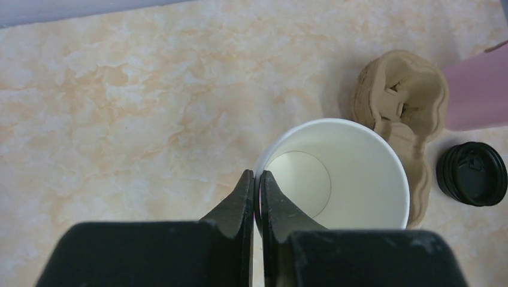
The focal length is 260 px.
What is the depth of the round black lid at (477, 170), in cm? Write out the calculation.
Real size ≈ 9.1 cm
Opposite edges: (477, 142), (477, 205)
Size in the image = 205 - 142 = 63 px
Depth = focal length · real size / size in the image = 260 · 9.1 / 63 = 37.6 cm
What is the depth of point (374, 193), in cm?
16.5
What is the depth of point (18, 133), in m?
0.290
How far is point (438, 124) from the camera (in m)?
0.311
